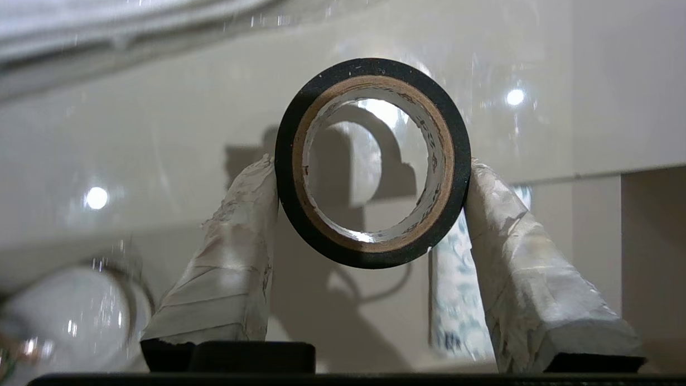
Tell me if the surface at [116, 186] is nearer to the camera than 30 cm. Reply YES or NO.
NO.

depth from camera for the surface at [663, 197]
Roughly 35.6 cm from the viewpoint.

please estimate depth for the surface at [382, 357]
It's roughly 43.7 cm from the lens.

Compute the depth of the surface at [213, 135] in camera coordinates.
The surface at [213, 135] sits about 38.2 cm away.

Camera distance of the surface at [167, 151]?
Its depth is about 38.8 cm.

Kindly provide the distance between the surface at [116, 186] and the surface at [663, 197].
Best guess: 58.0 cm.

